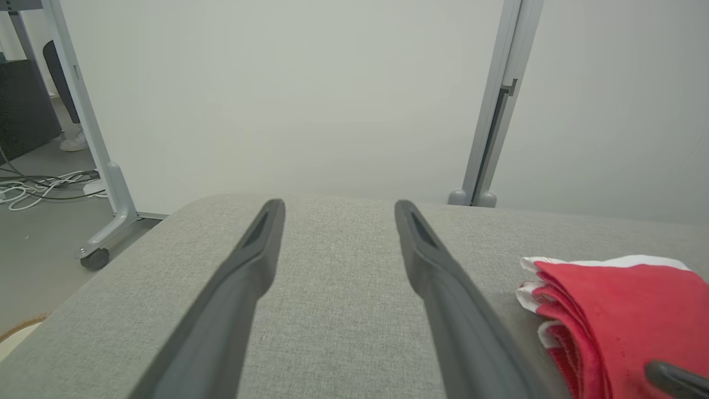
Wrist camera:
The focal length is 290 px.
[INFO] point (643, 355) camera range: 6.0 inches
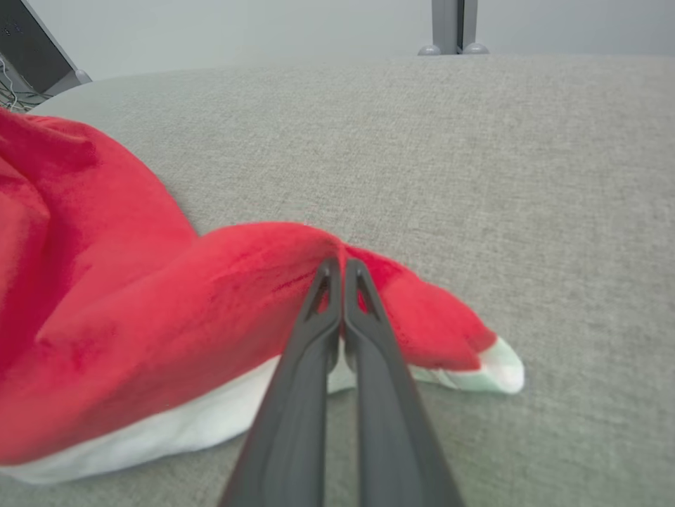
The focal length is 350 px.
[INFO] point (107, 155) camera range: 7.5 inches
